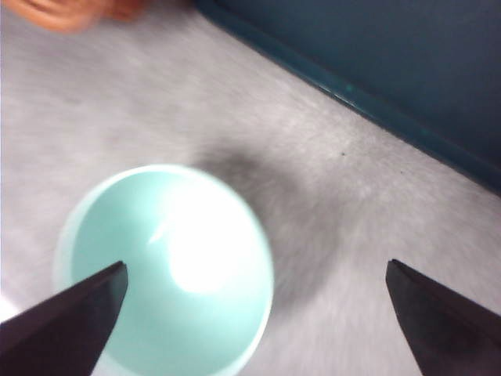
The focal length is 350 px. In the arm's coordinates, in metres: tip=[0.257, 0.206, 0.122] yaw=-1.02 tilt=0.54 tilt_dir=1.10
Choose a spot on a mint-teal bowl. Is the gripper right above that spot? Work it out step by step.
Mint-teal bowl: at (190, 240)
Spot straight below the gripper: (304, 247)
Gap right in the picture ≈ -0.076 m
Gap up in the picture ≈ 0.002 m
Picture right, in the arm's axes = (cos(yaw), sin(yaw)) = (cos(-1.02), sin(-1.02)) = (0.523, -0.852)
Picture up, in the arm's axes = (-sin(yaw), cos(yaw)) = (0.852, 0.523)
Move = gap right × picture right + gap up × picture up = -0.076 × (0.523, -0.852) + 0.002 × (0.852, 0.523) = (-0.038, 0.066) m
Target = tip + move = (0.257, 0.206) + (-0.038, 0.066) = (0.219, 0.272) m
Length of the move = √((-0.038)² + 0.066²) = 0.076 m
Lined up (within 0.02 m)? 0.076 ≥ 0.02, so no
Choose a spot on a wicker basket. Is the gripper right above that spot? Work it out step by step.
Wicker basket: at (66, 16)
Spot straight below the gripper: (304, 247)
Gap right in the picture ≈ -0.112 m
Gap up in the picture ≈ 0.123 m
Picture right, in the arm's axes = (cos(yaw), sin(yaw)) = (cos(-1.02), sin(-1.02)) = (0.523, -0.852)
Picture up, in the arm's axes = (-sin(yaw), cos(yaw)) = (0.852, 0.523)
Move = gap right × picture right + gap up × picture up = -0.112 × (0.523, -0.852) + 0.123 × (0.852, 0.523) = (0.046, 0.160) m
Target = tip + move = (0.257, 0.206) + (0.046, 0.160) = (0.303, 0.366) m
Length of the move = √(0.046² + 0.160²) = 0.166 m
Lined up (within 0.02 m)? 0.166 ≥ 0.02, so no
